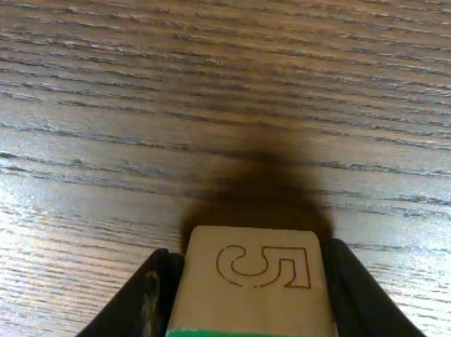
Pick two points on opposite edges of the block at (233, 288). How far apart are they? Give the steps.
Real span ≈ 2.8 cm
Edge pixels: (179, 288), (326, 288)
Apparent span = 326 − 179 = 147 px
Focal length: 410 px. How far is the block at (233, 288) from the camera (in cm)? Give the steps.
Distance from the camera = focal length × real span ÷ apparent span = 410 × 2.8 ÷ 147 = 7.8 cm
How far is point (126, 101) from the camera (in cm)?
8.8
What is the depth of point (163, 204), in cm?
9.7
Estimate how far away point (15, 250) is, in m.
0.105
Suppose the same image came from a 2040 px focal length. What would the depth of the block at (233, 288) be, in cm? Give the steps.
Distance from the camera = focal length × real span ÷ apparent span = 2040 × 2.8 ÷ 147 = 38.9 cm
